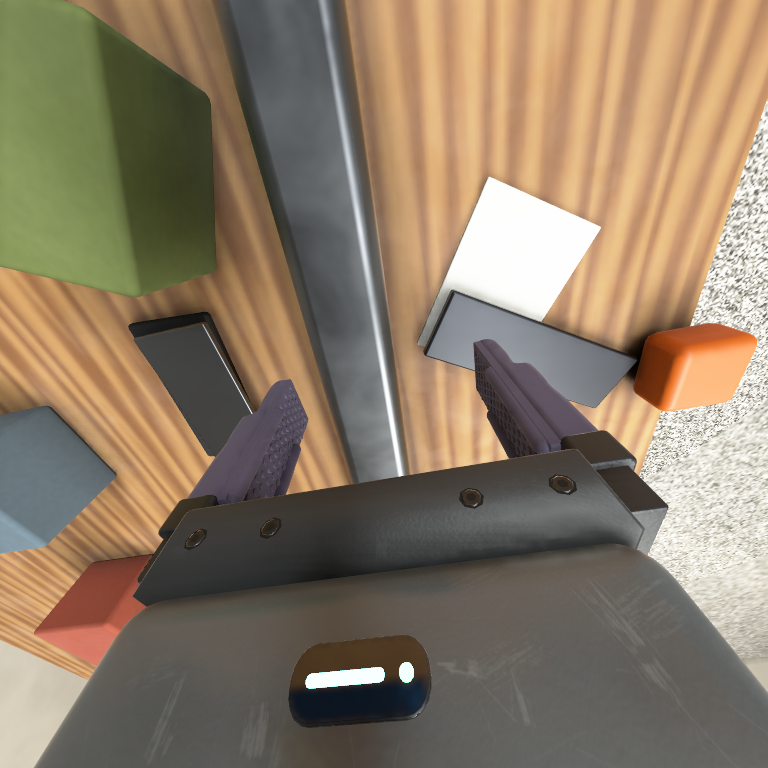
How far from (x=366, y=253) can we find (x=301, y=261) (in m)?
0.033

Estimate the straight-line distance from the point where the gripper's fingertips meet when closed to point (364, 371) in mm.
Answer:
26

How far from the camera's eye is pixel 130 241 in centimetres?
11.9

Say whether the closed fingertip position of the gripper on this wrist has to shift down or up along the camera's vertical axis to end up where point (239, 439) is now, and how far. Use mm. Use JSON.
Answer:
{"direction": "down", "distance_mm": 22}

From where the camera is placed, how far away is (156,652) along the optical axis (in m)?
0.046

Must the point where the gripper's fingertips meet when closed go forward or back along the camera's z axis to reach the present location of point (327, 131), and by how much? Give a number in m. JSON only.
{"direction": "back", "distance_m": 0.035}

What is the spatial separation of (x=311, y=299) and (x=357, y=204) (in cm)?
5.1

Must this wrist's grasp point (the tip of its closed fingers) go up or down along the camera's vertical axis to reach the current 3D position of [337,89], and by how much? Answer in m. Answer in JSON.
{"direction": "up", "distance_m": 0.116}

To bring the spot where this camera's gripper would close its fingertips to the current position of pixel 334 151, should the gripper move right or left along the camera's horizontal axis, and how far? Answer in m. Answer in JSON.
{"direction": "left", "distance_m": 0.022}

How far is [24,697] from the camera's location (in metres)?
1.557

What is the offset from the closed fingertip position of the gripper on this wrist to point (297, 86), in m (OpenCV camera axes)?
(-0.034, -0.116, -0.042)

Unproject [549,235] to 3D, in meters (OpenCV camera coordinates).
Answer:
(0.104, -0.094, 0.181)

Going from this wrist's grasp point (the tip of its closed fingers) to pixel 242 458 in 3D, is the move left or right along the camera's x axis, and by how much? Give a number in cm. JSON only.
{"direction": "left", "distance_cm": 5.1}

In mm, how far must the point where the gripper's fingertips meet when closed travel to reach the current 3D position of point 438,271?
93

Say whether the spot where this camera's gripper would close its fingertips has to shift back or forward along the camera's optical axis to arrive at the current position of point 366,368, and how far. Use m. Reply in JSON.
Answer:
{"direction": "forward", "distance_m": 0.021}

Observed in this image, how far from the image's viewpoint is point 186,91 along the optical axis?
5.13 inches

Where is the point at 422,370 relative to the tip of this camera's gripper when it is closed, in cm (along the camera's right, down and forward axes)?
(3.1, -1.1, 7.8)

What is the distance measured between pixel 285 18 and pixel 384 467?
9.00 inches

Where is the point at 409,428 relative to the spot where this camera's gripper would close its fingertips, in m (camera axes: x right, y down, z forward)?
(0.023, 0.041, 0.109)

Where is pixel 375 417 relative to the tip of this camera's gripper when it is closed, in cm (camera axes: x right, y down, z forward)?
(-0.6, 2.3, 4.0)
